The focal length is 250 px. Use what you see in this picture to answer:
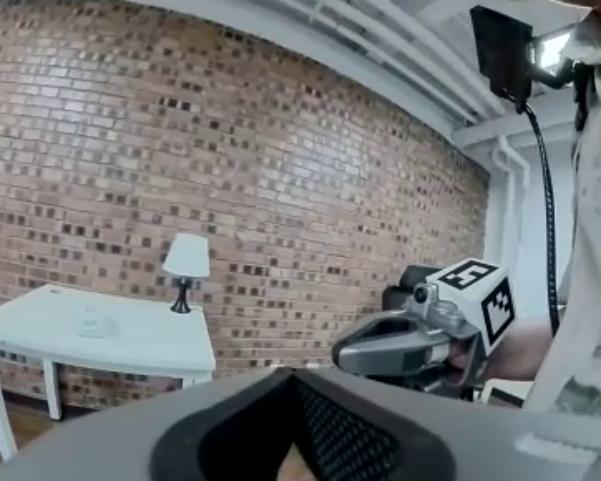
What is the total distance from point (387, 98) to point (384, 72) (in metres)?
0.233

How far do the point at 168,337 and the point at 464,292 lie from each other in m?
0.898

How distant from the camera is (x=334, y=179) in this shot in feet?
5.092

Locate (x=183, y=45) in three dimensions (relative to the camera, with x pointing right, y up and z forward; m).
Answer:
(-0.633, 1.094, 1.112)

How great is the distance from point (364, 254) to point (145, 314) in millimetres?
1342

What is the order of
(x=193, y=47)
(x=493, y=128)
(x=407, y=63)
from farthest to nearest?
(x=493, y=128)
(x=407, y=63)
(x=193, y=47)

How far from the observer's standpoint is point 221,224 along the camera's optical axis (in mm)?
1259

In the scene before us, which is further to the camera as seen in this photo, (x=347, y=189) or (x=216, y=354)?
(x=347, y=189)

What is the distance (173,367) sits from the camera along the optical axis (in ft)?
2.076

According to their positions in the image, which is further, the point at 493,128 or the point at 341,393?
the point at 493,128

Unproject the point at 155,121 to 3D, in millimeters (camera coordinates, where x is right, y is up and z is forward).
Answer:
(-723, 606, 1086)

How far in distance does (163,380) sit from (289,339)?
762 millimetres

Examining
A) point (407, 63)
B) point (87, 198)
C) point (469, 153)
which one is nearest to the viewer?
point (87, 198)

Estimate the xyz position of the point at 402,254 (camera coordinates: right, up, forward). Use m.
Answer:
(0.778, -0.104, 1.845)

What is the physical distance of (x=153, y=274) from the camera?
1116 millimetres

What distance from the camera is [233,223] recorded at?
4.225ft

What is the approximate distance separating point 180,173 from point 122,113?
17.24 inches

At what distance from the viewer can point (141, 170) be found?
107.3cm

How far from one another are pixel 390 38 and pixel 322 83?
1.713ft

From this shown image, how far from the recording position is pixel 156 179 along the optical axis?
1108 millimetres

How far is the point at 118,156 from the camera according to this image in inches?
40.10

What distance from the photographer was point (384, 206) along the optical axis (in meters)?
1.742

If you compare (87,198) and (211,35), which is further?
(211,35)
